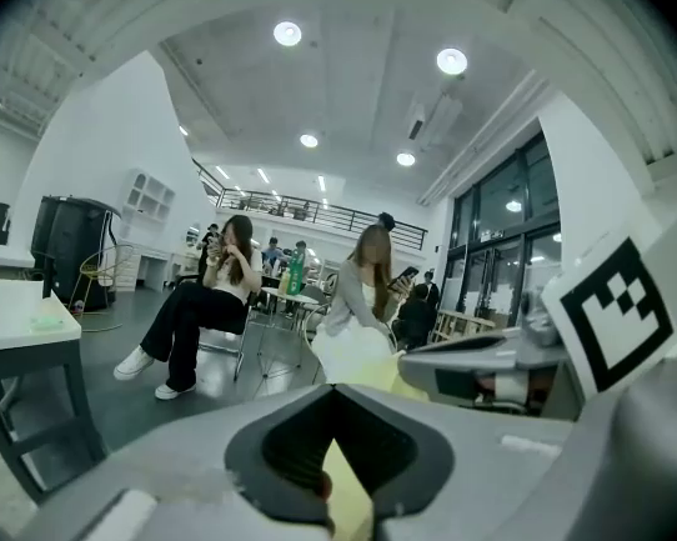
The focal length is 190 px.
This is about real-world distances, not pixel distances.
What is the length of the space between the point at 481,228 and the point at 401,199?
2799mm

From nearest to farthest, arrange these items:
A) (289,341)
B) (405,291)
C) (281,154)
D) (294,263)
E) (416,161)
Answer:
(405,291), (294,263), (289,341), (416,161), (281,154)

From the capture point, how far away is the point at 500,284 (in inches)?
111.00

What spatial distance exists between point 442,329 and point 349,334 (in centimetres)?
186.0

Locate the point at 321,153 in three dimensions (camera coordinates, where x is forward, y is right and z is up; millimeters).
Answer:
(5516, -492, 3734)

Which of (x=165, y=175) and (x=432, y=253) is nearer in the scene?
(x=165, y=175)

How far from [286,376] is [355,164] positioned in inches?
240.62

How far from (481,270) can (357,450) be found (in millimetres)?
4479

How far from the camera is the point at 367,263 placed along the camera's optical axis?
1.123 m

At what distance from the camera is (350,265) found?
3.606ft

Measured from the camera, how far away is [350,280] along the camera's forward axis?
1.039 m

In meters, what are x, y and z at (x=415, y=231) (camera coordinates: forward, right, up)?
(5.818, 2.446, 1.258)

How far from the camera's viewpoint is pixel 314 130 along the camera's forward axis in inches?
190.49

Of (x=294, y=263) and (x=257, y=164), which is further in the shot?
(x=257, y=164)

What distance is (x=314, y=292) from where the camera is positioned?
103.57 inches

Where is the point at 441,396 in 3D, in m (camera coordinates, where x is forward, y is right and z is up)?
(0.113, 0.078, -0.092)

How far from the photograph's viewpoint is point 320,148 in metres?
5.383

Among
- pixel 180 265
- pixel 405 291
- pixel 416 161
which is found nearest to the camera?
pixel 405 291

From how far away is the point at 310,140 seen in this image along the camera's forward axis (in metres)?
4.661

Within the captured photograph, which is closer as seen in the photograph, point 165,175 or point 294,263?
point 294,263

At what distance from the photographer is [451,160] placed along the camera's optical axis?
4.402 meters

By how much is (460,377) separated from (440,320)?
99.58 inches

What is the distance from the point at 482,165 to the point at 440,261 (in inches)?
100.27
